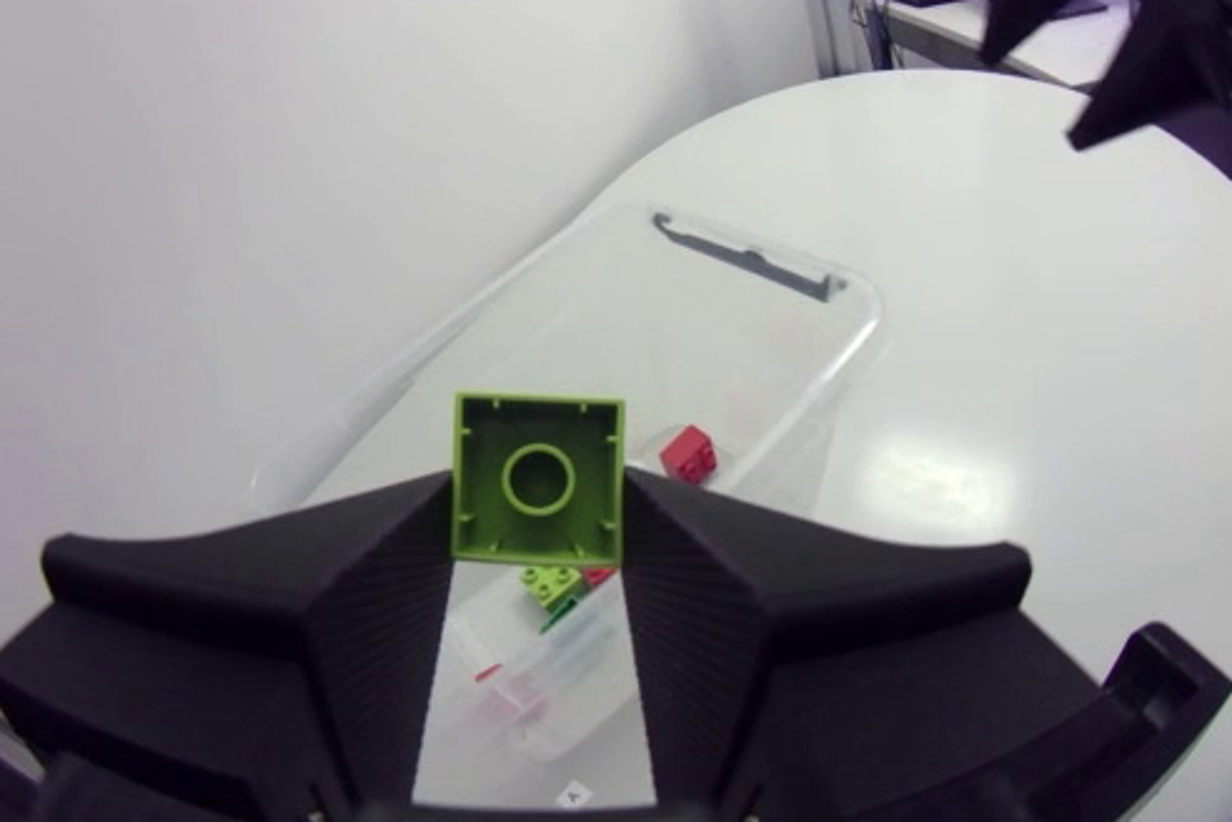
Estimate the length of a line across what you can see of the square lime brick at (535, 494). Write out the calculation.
Actual span ≈ 3.2 cm
Edges: (533, 567), (539, 397)
Span in the image = √((539 - 533)² + (567 - 397)²) = 170 px
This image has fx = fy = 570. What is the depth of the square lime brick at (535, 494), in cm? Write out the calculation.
Distance from the camera = focal length · actual span / span in the image = 570 · 3.2 / 170 = 10.7 cm
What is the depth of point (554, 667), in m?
0.157
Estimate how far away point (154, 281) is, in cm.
37.7
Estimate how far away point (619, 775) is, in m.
0.242
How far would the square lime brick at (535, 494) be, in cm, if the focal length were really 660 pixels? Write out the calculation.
Distance from the camera = focal length · actual span / span in the image = 660 · 3.2 / 170 = 12.4 cm
